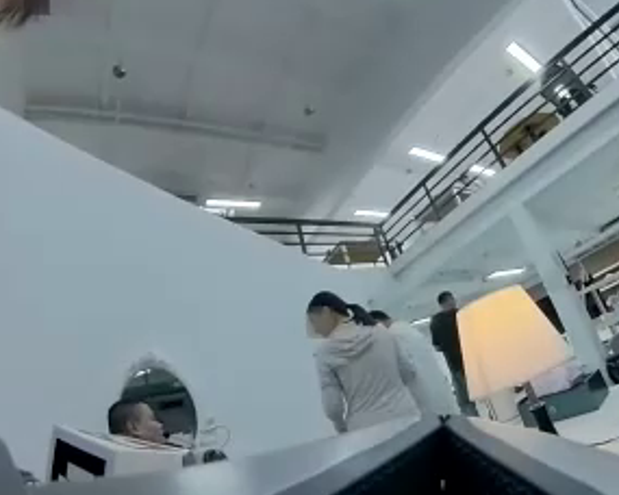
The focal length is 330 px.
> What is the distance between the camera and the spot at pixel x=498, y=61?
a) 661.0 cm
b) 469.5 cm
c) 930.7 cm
b
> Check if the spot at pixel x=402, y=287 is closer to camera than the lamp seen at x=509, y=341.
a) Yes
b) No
b
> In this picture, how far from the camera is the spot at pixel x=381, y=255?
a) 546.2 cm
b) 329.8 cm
a
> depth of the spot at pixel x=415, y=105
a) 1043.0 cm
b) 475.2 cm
b
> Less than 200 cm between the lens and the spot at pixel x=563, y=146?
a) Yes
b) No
b
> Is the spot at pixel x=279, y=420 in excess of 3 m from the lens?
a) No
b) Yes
a
